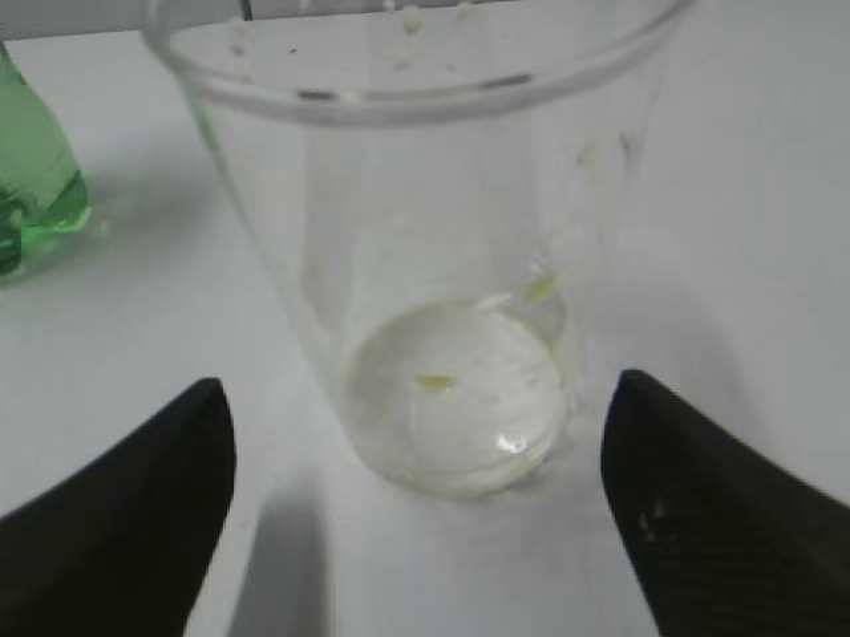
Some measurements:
Q1. Check the distance from my fingertips to the bottle at pixel 43,186.
A1. approx. 13.9 cm

